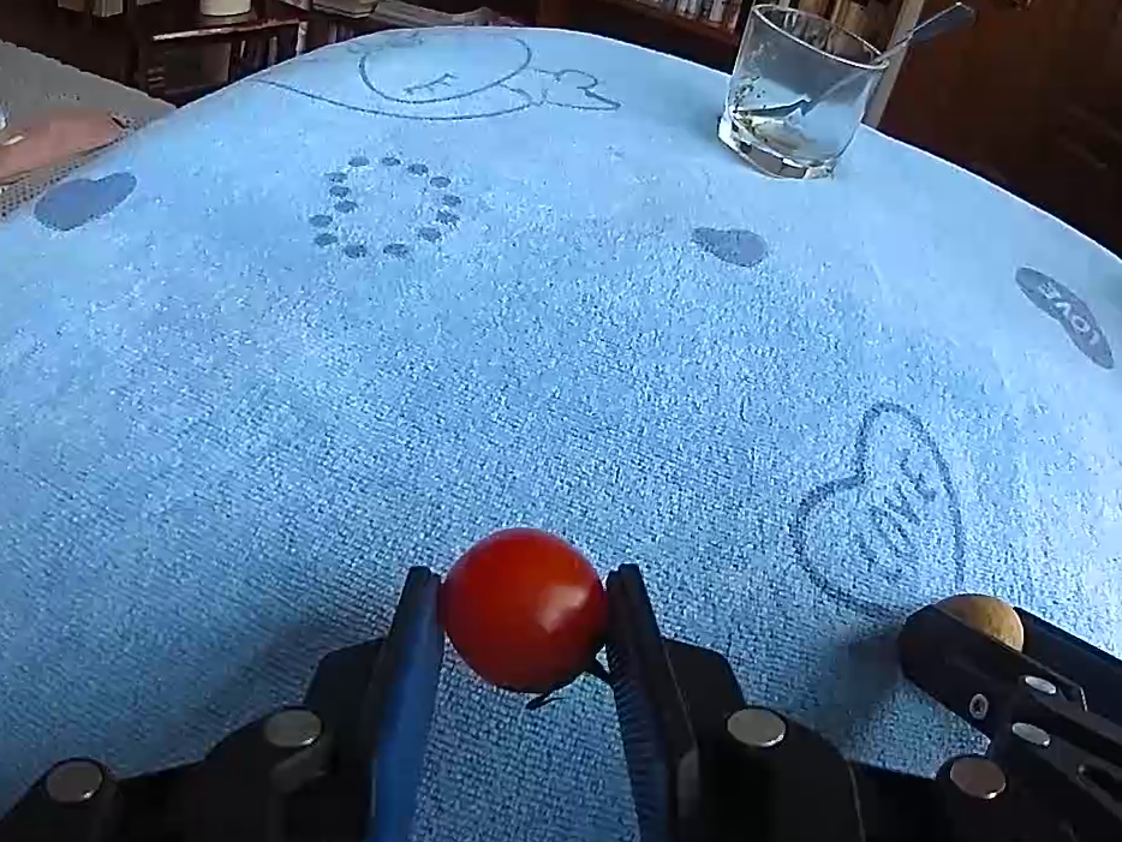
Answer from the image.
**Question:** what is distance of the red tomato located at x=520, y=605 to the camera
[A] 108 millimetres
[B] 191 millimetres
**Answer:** [A]

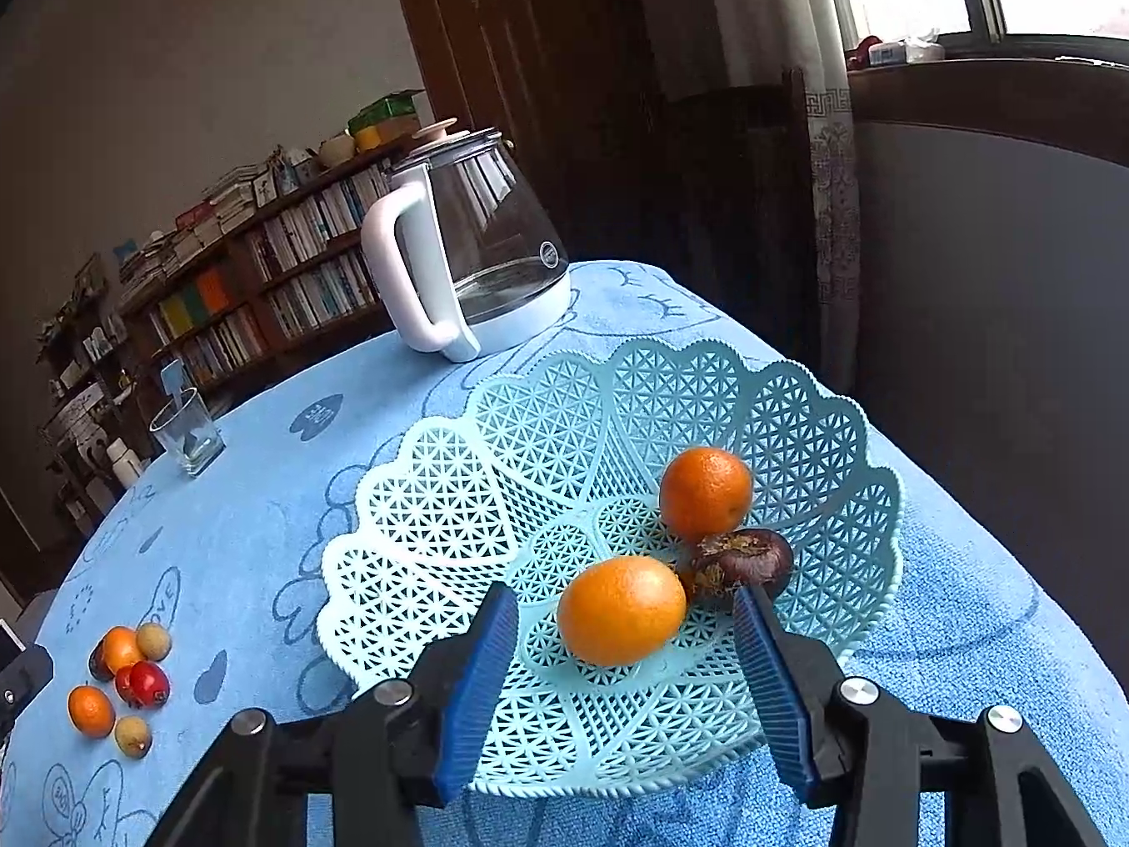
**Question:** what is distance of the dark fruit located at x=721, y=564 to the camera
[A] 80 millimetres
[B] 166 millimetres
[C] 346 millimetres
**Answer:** [B]

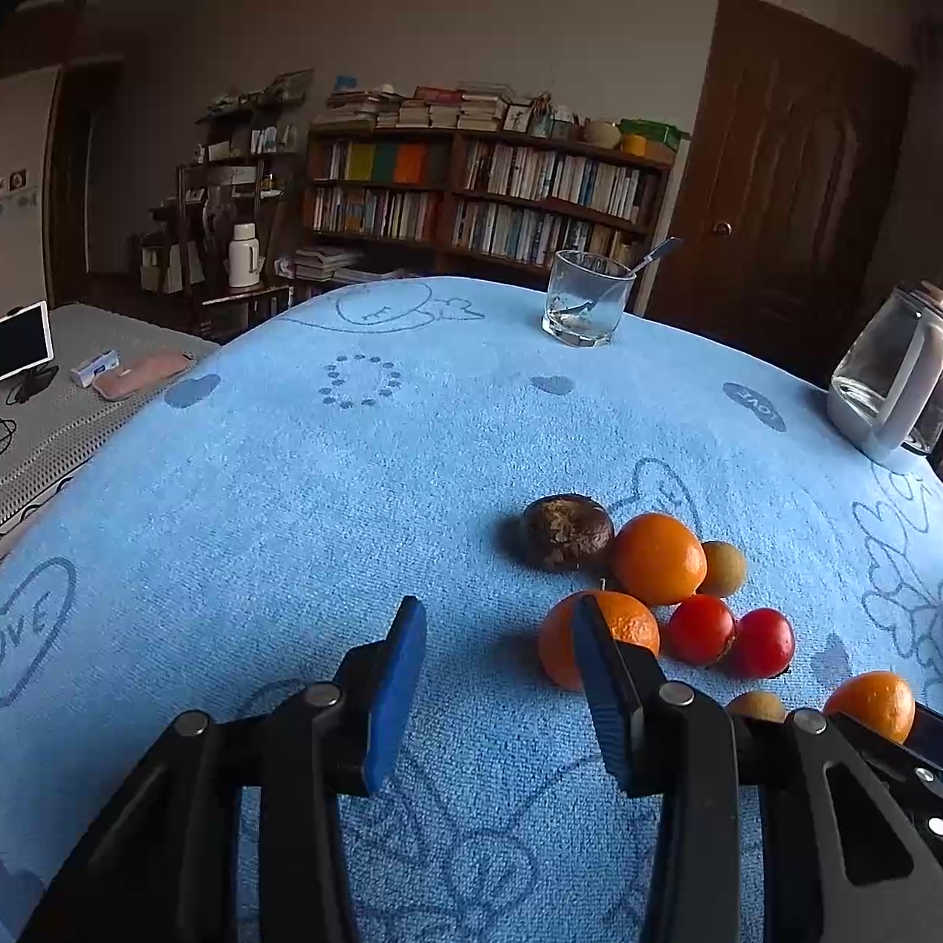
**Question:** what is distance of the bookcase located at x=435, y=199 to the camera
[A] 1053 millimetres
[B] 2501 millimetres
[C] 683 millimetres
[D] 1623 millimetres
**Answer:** [D]

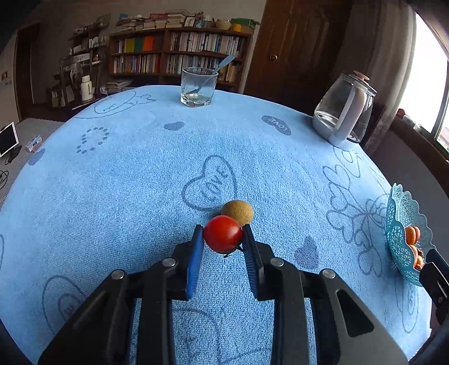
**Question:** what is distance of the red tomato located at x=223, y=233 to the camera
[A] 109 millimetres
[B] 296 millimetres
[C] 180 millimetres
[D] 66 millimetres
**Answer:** [A]

